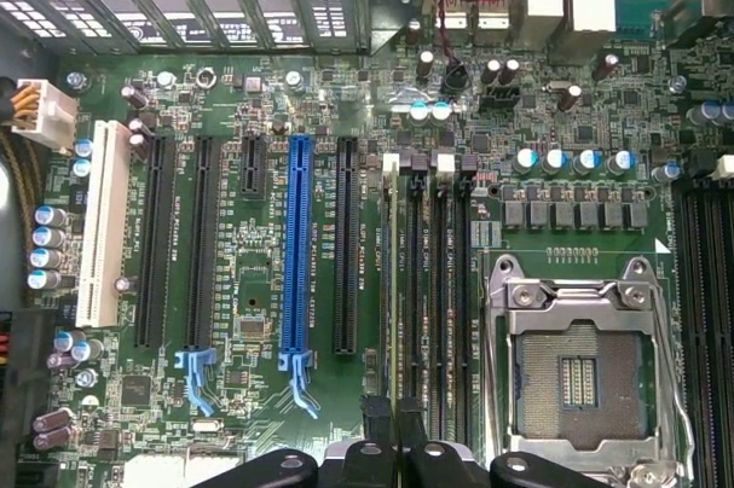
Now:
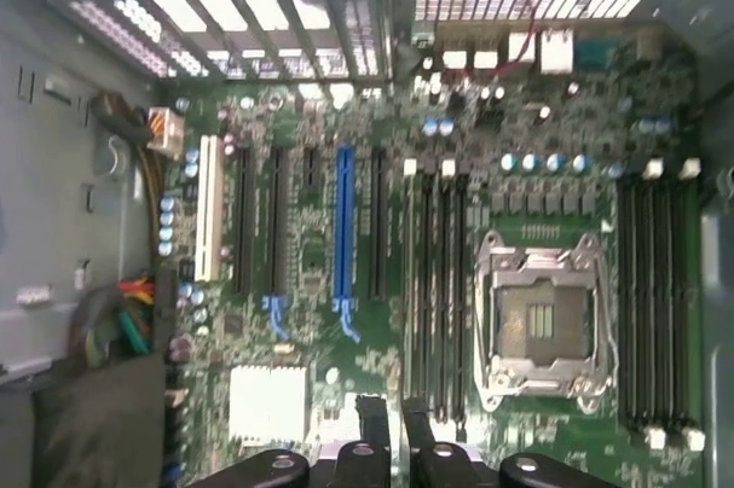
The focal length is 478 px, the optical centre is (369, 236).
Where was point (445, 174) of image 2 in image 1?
[441, 172]
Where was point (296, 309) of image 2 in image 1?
[228, 368]
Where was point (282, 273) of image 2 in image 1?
[208, 316]
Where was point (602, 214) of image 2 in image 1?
[655, 230]
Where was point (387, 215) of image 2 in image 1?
[359, 232]
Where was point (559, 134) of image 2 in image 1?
[592, 123]
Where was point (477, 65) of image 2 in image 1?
[481, 27]
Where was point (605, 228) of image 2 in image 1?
[659, 250]
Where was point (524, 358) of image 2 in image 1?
[557, 437]
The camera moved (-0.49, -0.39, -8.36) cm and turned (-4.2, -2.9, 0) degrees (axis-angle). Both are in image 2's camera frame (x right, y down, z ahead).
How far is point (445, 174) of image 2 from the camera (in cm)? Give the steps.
Same point in image 1: (441, 172)
Lens distortion: small
With the camera's turn undone = (441, 172) rotated by (4.2, 2.9, 0) degrees = (467, 135)
Disparity in y = 135 - 174 = -39 px
Pixels from centre = 135 - 236 = -101 px
Depth = (focal length * move down - pixels from centre * move ahead) / disparity = (478 * (-0.39) - (-101) * (-8.36)) / (-39) = (-186.42 - 844.36) / (-39) = -1030.78 / (-39) = 26.4 cm
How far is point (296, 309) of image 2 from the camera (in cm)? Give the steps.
Same point in image 1: (228, 368)
Lens distortion: small
With the camera's turn undone = (228, 368) rotated by (4.2, 2.9, 0) degrees = (256, 329)
Disparity in x = 256 - 296 = -40 px
Pixels from centre = 256 - 369 = -113 px
Depth = (focal length * move right - pixels from centre * move ahead) / disparity = (478 * (-0.49) - (-113) * (-8.36)) / (-40) = (-234.22 - 944.68) / (-40) = -1178.9 / (-40) = 29.5 cm
